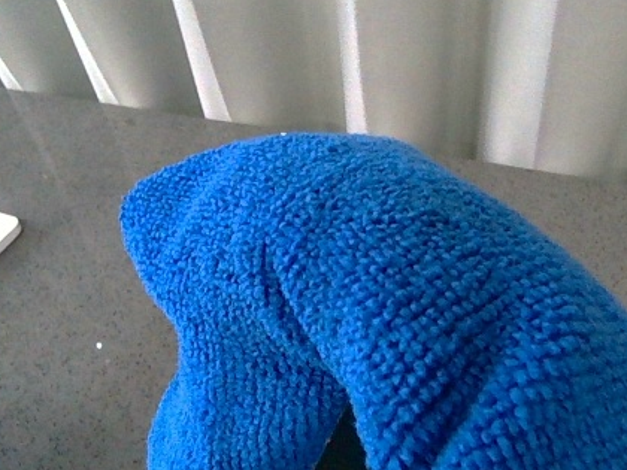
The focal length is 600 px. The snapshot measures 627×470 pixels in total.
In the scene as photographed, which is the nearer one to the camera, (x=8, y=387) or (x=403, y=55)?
(x=8, y=387)

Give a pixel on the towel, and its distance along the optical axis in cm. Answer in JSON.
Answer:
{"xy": [454, 337], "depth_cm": 6.8}

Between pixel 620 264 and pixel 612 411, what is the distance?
1.396 feet

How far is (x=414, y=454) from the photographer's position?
0.210 feet

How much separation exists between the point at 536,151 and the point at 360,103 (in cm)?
16.6

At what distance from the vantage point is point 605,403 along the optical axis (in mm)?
65

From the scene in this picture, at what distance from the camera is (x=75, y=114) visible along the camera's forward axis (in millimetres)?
705

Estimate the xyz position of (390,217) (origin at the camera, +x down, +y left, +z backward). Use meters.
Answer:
(-0.002, -0.010, -0.080)

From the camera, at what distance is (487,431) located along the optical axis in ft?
0.205

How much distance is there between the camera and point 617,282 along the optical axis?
0.428 m

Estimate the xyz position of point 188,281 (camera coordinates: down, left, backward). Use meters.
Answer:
(0.008, 0.020, -0.098)

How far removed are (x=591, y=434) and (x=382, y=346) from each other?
0.97 inches

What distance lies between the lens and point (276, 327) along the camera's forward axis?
88mm

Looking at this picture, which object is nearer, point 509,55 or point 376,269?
point 376,269

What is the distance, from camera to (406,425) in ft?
0.213

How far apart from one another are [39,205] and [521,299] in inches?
23.41

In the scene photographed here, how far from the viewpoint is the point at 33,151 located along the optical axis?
0.659 meters

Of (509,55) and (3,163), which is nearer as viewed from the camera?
(509,55)
